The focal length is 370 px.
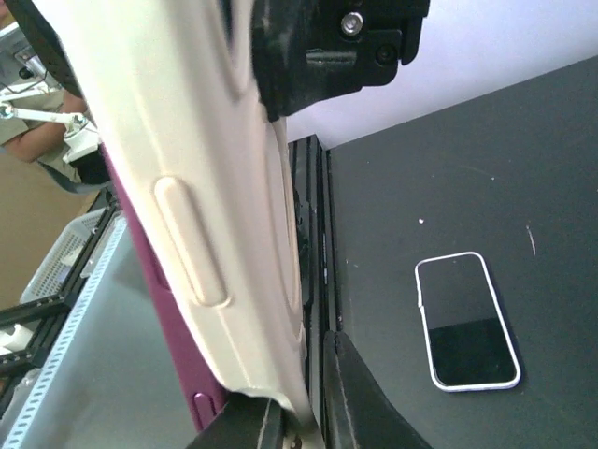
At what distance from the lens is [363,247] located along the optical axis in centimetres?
50.9

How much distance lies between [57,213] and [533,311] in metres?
1.997

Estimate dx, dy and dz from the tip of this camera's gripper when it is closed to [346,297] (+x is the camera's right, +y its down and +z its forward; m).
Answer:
(0.062, 0.058, 0.369)

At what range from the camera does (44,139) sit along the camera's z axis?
1.307 meters

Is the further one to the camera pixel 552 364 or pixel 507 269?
pixel 507 269

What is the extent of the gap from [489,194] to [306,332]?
29.9 cm

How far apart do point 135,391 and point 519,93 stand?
74.0cm

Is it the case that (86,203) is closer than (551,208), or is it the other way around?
(551,208)

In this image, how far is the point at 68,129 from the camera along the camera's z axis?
4.116ft

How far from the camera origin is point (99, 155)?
127.5cm

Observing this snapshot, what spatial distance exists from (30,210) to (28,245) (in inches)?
6.41

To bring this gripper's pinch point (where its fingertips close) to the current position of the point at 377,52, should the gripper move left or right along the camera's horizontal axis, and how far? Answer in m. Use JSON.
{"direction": "right", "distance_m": 0.025}

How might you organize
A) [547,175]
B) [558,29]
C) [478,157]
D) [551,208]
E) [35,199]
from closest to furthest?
[551,208] < [547,175] < [478,157] < [558,29] < [35,199]

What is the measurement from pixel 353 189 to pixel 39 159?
1.399 m

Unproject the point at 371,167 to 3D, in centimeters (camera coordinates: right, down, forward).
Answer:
(12.8, -9.7, 61.6)

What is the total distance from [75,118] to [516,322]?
1.383m

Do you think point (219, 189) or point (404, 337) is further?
point (404, 337)

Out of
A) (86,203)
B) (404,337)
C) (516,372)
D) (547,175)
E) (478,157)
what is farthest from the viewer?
(86,203)

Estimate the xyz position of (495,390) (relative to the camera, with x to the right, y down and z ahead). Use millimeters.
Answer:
(182, 150, 329)

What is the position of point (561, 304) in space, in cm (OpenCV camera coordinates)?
(26.1, 7.7, 35.5)

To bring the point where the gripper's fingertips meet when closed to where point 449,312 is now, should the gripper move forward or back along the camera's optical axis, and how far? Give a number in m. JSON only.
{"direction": "forward", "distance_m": 0.288}

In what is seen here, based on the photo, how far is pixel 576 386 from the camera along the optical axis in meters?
0.308

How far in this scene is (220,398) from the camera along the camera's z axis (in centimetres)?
6.9

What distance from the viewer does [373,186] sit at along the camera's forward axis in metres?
0.583

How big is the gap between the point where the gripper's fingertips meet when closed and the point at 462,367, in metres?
0.312

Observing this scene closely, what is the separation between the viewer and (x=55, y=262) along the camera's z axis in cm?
119.1

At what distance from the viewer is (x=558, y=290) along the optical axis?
0.364 metres
